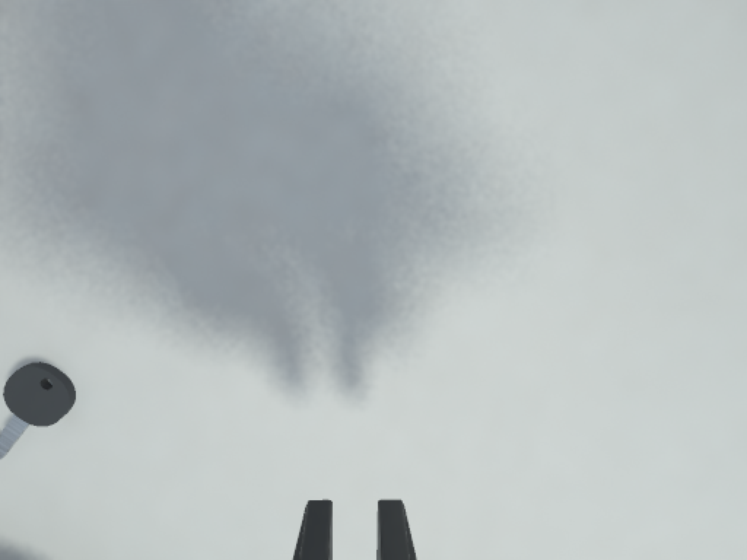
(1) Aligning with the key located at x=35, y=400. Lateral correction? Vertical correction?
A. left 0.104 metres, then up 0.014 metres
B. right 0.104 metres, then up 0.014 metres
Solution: A
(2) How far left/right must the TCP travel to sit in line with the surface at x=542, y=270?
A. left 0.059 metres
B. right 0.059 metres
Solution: B
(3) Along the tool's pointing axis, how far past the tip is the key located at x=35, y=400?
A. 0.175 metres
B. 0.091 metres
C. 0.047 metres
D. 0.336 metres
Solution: C
